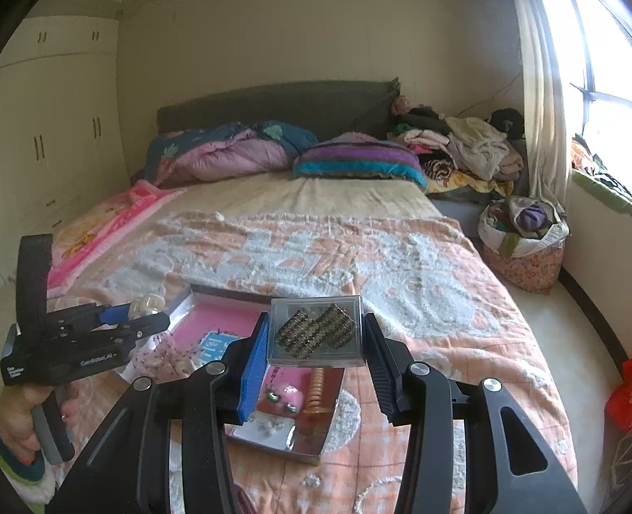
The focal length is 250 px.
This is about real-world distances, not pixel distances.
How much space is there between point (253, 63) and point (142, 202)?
5.484 feet

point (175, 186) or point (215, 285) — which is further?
point (175, 186)

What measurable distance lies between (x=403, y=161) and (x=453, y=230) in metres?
0.617

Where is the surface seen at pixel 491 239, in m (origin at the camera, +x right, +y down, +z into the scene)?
(0.960, -0.098, 1.148)

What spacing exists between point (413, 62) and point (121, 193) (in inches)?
97.22

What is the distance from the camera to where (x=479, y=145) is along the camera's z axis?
1.215 m

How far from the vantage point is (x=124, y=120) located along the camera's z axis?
1.887m

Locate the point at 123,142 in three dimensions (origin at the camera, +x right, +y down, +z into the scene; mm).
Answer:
(-2174, -1289, 2021)

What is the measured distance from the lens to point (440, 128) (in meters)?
1.408

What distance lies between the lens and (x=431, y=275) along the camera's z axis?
0.474 meters

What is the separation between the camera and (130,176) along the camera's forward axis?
224.5cm

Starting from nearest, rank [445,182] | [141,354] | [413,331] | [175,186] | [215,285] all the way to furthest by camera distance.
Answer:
1. [141,354]
2. [413,331]
3. [215,285]
4. [175,186]
5. [445,182]

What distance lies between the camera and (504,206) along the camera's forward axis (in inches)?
46.26

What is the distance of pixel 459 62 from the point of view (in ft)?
4.728

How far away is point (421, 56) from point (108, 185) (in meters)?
3.300

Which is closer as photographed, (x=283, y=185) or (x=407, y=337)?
(x=407, y=337)

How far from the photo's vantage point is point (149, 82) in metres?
1.699

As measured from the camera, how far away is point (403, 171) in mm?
1095

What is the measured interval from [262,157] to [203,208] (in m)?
0.496

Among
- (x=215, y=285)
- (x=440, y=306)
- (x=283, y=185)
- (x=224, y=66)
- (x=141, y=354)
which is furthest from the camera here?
(x=224, y=66)

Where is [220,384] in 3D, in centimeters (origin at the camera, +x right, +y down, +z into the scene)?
(-3.0, 4.0, 6.8)

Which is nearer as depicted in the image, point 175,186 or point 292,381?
point 292,381

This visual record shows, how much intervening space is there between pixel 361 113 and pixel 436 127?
23.55 inches
